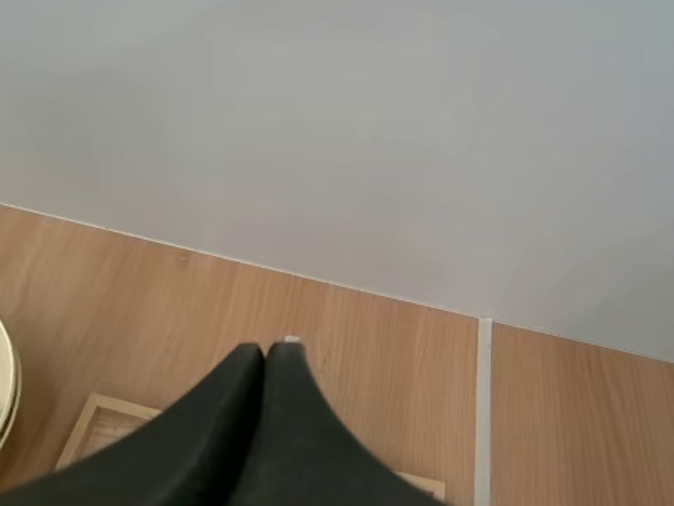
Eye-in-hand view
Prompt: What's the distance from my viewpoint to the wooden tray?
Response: About 16.2 inches.

